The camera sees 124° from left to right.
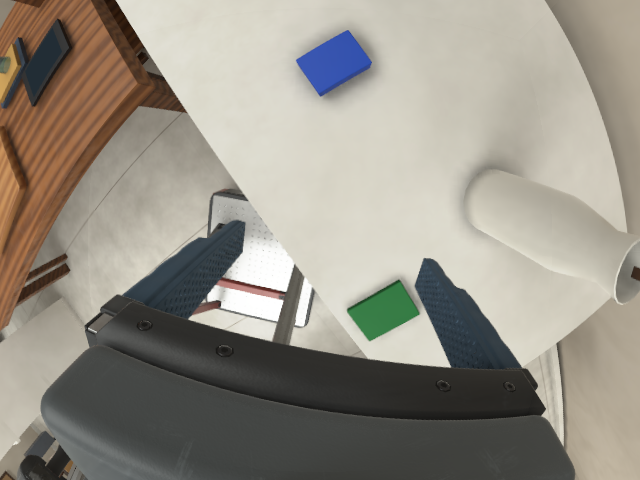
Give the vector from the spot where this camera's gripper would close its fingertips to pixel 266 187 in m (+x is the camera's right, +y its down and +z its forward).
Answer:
(-0.103, -0.103, 0.301)

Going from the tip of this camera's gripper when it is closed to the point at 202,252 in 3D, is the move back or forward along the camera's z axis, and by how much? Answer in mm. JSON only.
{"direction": "back", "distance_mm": 66}

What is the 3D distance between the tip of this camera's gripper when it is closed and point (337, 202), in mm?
312

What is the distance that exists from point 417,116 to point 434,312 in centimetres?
39.8

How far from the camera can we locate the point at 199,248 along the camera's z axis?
0.476 feet

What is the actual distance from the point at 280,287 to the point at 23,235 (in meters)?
1.173

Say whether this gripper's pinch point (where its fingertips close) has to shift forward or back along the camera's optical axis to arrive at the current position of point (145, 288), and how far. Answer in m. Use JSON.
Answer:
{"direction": "back", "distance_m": 0.107}

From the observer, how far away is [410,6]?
38.9 centimetres

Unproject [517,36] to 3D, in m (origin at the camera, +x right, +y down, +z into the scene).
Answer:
(0.380, -0.391, 0.382)

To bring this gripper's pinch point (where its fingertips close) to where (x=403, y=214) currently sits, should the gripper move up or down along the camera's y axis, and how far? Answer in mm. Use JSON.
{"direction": "up", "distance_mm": 56}

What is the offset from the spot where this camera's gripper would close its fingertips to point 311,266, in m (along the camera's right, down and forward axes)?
(-0.025, 0.039, 0.342)

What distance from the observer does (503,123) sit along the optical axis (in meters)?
0.442

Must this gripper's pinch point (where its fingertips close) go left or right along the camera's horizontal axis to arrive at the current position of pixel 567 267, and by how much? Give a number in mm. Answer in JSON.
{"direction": "right", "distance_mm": 267}

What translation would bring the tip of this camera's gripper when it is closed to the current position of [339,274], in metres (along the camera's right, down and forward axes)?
(0.028, 0.054, 0.344)

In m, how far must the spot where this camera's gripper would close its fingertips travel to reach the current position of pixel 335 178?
0.312

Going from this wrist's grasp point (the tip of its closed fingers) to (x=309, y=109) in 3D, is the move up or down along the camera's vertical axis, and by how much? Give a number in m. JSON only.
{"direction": "up", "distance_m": 0.230}

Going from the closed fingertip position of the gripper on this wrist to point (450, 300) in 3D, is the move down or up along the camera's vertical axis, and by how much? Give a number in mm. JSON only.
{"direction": "down", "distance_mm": 22}

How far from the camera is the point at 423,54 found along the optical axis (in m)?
0.418

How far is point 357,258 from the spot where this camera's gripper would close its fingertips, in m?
0.338
